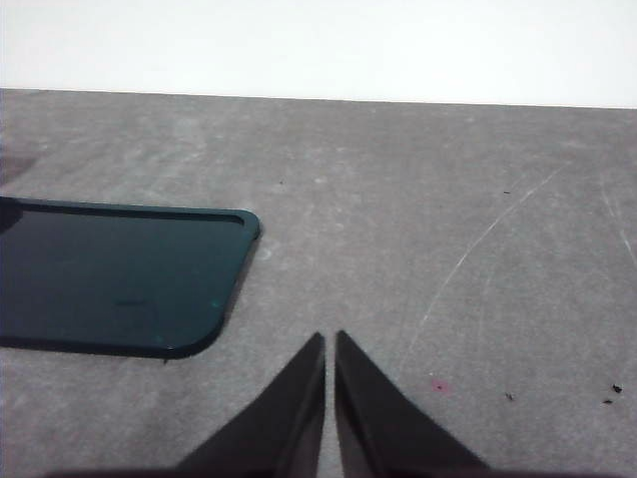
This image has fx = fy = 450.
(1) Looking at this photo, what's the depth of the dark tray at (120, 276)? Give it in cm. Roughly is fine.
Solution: approx. 33 cm
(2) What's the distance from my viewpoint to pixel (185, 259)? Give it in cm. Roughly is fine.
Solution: approx. 35 cm
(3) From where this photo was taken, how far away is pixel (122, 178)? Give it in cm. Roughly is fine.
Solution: approx. 47 cm
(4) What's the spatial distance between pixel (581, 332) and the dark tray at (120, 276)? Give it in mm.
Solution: approx. 313 mm
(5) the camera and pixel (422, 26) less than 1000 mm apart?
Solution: yes
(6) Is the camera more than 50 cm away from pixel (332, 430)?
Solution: no
